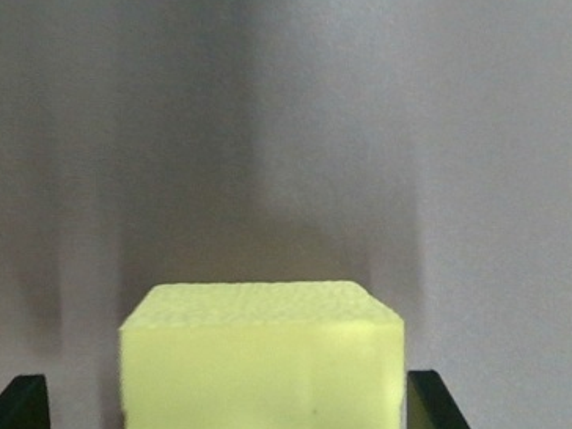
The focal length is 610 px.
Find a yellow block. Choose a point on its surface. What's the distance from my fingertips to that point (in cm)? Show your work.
Where the fingertips would meet: pixel (229, 382), depth ≈ 16.4 cm
Yellow block: pixel (263, 387), depth ≈ 12.8 cm
Forward = object depth - fingertip depth = 12.8 - 16.4 = -3.6 cm
Right of the fingertips ≈ 1.0 cm
Down from the fingertips ≈ -1.2 cm
Straight-line distance = √(forward² + right² + down²) = √((-3.6)² + 1.0² + (-1.2)²) = 3.9 cm
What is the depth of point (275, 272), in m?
0.18
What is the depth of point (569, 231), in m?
0.19
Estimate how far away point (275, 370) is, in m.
0.13
